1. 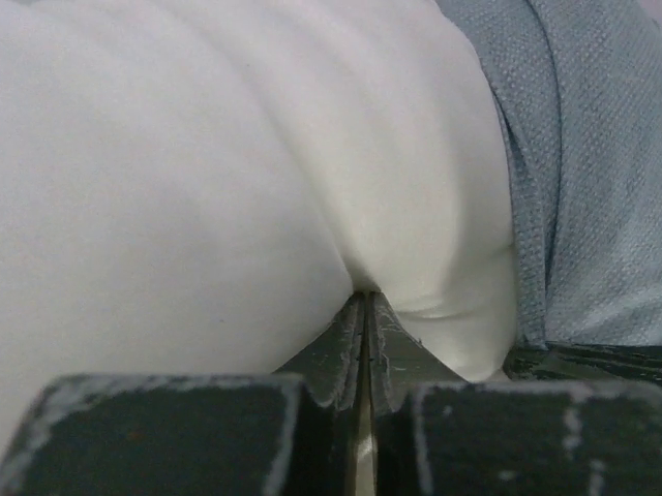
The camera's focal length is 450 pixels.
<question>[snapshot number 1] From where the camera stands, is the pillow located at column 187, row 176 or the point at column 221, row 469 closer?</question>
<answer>the point at column 221, row 469</answer>
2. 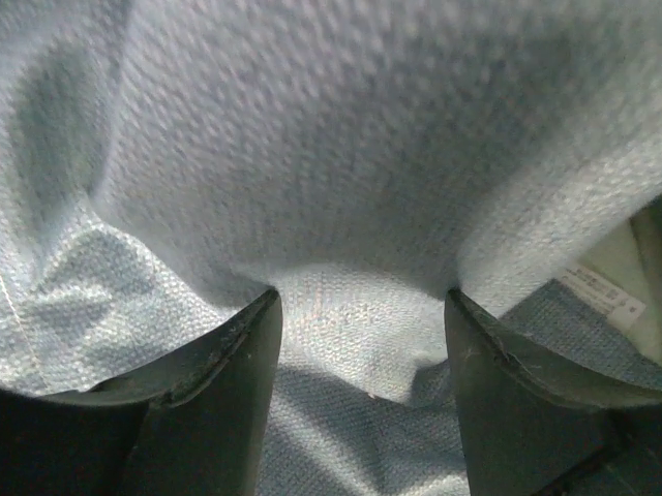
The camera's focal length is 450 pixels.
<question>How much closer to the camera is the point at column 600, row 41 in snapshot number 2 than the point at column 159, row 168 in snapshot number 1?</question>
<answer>6.0 cm</answer>
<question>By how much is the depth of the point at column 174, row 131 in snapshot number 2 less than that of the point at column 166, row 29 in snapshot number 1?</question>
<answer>2.6 cm</answer>
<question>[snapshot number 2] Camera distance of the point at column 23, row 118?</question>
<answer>roughly 14.8 cm</answer>
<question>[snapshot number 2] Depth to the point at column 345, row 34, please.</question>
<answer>roughly 7.9 cm</answer>
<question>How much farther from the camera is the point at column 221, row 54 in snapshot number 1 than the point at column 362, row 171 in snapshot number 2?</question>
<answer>3.0 cm</answer>
